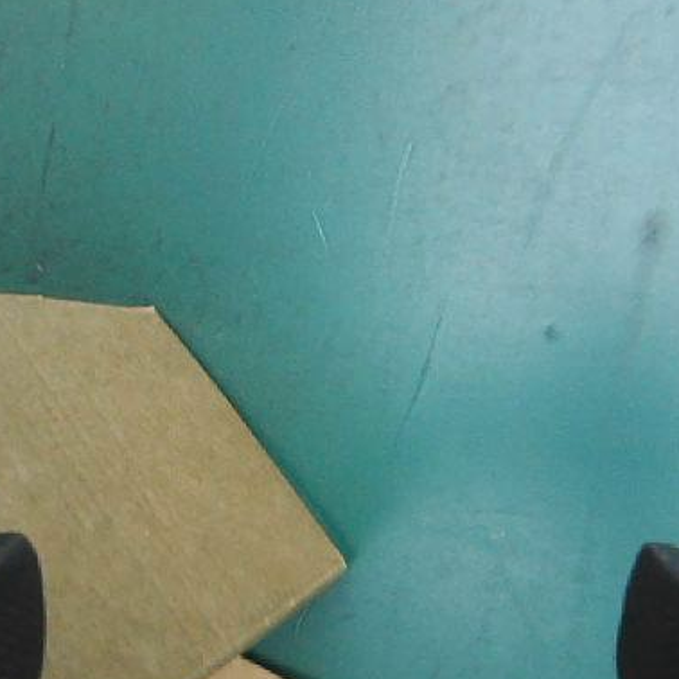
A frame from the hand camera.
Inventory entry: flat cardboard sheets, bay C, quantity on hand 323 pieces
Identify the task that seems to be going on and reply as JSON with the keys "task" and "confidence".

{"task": "possibly picking up or handling a cardboard item", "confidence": "low"}

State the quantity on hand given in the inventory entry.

323 pieces

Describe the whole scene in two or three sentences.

A brown cardboard item lies at the lower left on a worn blue-green surface, with a bit of lighter tan material showing just below it. Two dark gripper tips poke in at the bottom left and bottom right. The rest of the surface is empty, with brighter light toward the upper right.

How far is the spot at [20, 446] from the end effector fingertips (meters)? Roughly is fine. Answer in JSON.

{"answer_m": 0.09}

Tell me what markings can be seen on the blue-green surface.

It has thin light and dark scratches and a few dark smudges.

